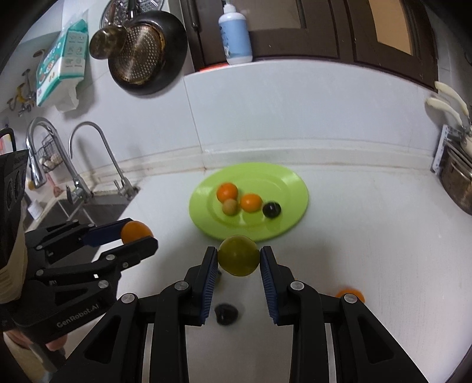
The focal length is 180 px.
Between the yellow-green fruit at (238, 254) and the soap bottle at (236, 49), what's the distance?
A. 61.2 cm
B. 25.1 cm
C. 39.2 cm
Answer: C. 39.2 cm
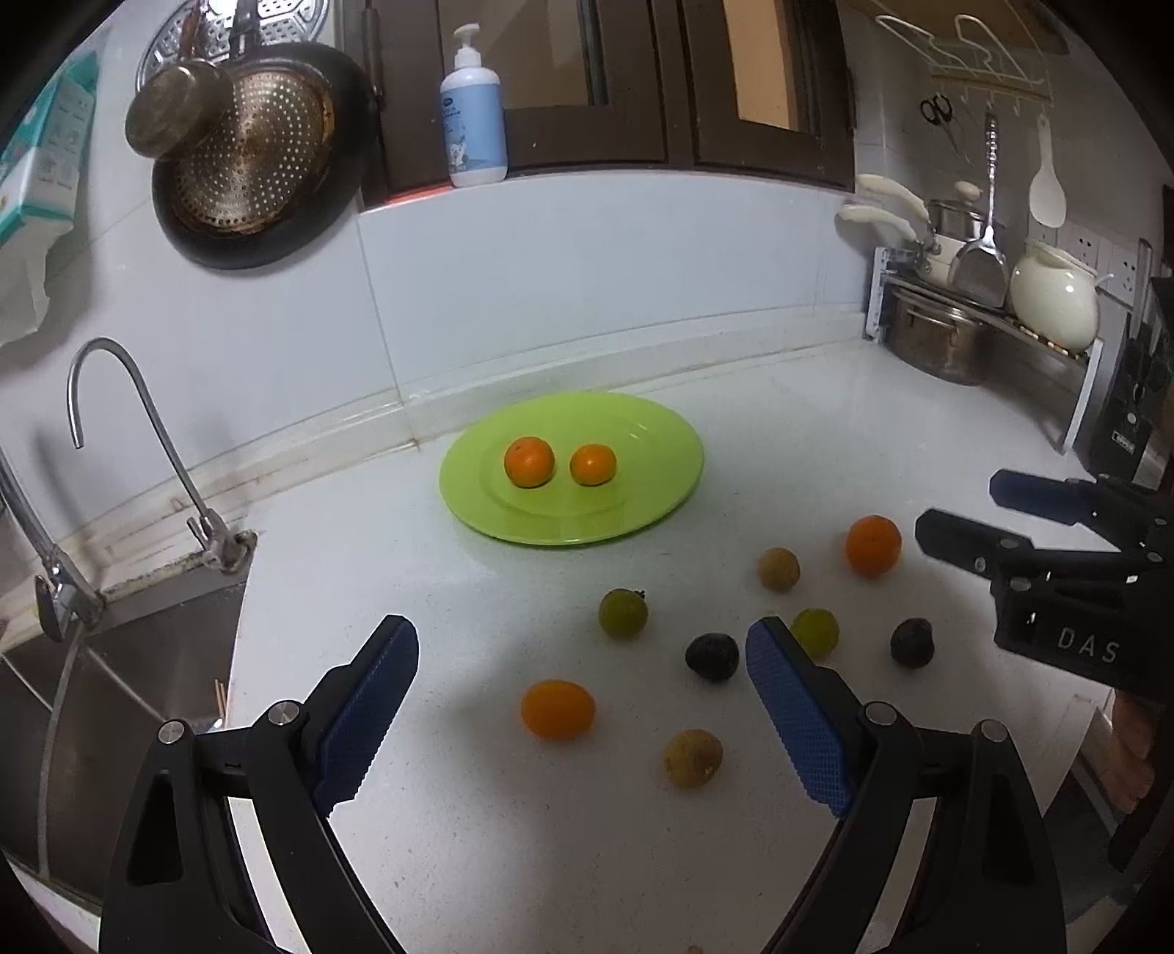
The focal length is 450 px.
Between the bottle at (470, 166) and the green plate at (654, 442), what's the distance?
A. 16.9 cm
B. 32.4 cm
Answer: B. 32.4 cm
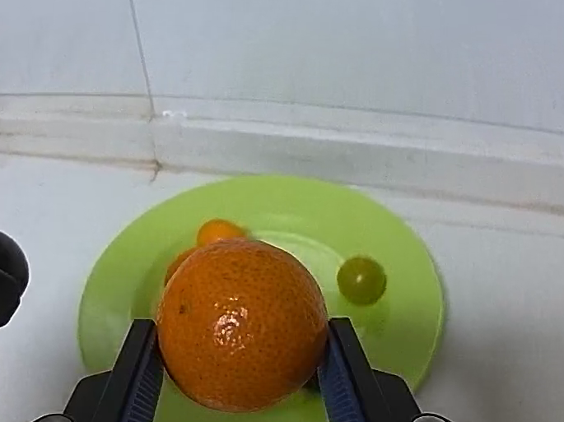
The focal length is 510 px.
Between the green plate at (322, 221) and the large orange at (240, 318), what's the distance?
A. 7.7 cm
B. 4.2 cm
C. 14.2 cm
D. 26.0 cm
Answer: D. 26.0 cm
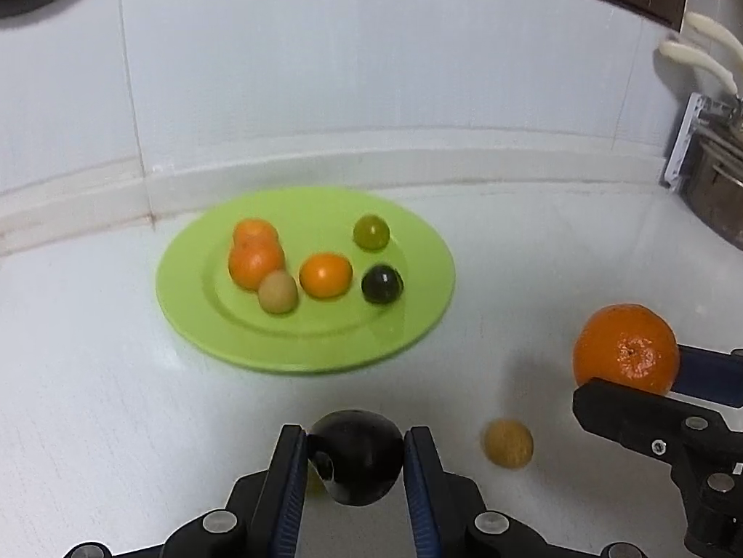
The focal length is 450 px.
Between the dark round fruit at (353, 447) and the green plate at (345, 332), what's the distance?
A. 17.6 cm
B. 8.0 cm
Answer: A. 17.6 cm
